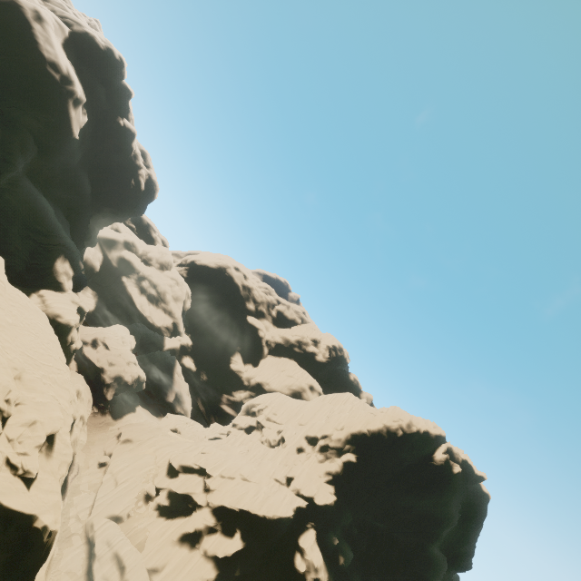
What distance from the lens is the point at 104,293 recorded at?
77.8m

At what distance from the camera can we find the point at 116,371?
53938 millimetres

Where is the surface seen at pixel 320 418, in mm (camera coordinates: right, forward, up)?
(6157, 58812, -26006)

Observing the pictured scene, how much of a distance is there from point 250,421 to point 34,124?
59930 millimetres

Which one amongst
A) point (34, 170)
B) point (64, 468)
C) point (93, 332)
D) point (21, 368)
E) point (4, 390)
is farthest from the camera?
point (93, 332)

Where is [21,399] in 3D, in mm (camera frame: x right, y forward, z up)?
(-18850, 20344, -7661)

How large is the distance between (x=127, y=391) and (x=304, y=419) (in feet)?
120

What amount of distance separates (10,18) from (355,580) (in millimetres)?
75873

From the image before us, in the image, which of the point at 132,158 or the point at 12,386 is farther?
the point at 132,158

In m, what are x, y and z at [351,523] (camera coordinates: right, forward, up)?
(8.87, 42.03, -33.69)

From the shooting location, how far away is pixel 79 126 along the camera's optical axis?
40969 millimetres

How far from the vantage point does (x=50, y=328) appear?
31109 millimetres

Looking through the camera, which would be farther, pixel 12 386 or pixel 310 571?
pixel 310 571

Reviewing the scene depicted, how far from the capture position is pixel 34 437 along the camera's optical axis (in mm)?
20172

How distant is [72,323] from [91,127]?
3210cm

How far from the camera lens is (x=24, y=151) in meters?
34.7

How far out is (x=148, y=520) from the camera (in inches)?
1366

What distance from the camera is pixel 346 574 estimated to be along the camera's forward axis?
36.6 m

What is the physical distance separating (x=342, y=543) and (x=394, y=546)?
427 inches

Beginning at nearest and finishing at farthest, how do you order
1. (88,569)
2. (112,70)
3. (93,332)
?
(88,569) < (112,70) < (93,332)

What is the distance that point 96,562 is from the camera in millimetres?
29094

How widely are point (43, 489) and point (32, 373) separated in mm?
8182
